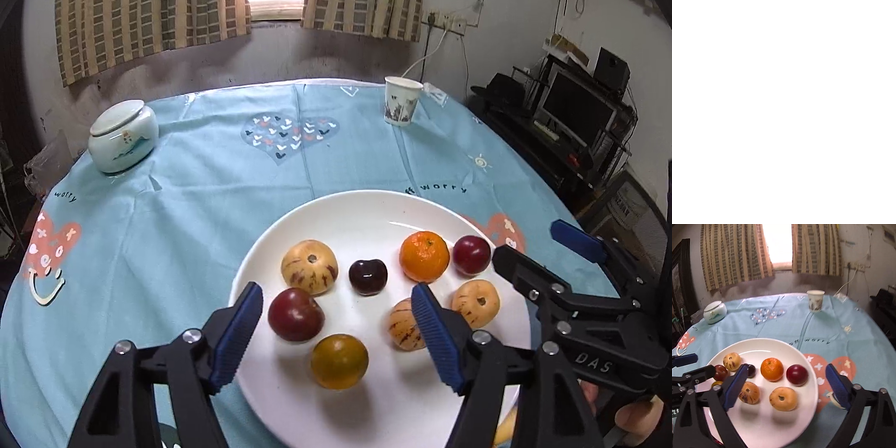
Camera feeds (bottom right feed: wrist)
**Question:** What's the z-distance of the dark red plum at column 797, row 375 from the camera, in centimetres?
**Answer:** approx. 17.1 centimetres

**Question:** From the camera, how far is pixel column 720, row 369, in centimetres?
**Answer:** approx. 19.2 centimetres

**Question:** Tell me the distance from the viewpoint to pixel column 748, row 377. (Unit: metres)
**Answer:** approx. 0.212 metres

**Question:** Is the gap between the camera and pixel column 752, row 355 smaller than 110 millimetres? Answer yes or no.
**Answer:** no

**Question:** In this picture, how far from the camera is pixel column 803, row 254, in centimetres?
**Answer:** approx. 70.2 centimetres

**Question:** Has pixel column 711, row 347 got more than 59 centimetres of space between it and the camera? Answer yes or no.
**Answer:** no

